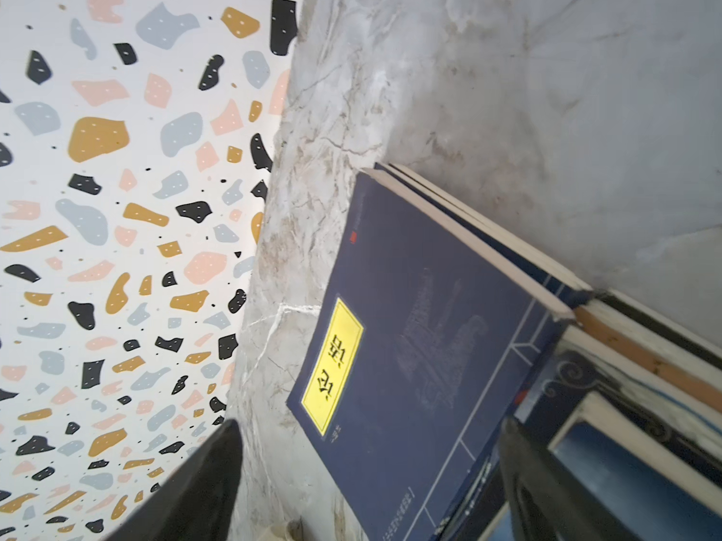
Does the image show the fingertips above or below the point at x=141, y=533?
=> Above.
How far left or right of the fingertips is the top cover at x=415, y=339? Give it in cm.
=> Right by 2.1 cm.
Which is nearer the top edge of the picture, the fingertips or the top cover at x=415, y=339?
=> The top cover at x=415, y=339.
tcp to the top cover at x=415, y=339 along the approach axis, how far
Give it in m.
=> 0.061 m.
